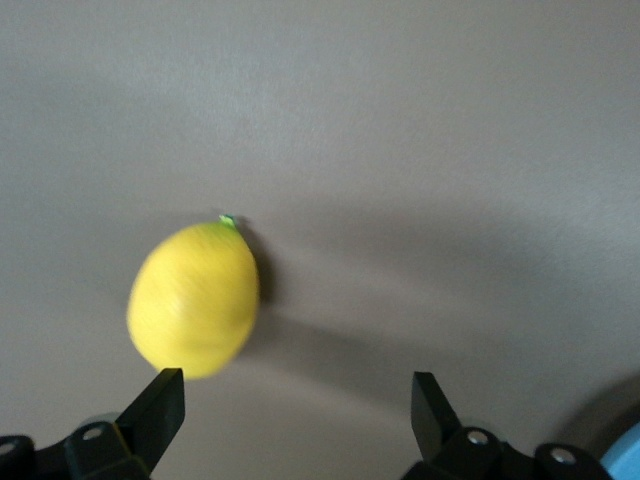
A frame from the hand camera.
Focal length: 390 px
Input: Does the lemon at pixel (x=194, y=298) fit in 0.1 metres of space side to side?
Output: yes
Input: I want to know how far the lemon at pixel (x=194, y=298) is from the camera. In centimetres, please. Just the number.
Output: 19
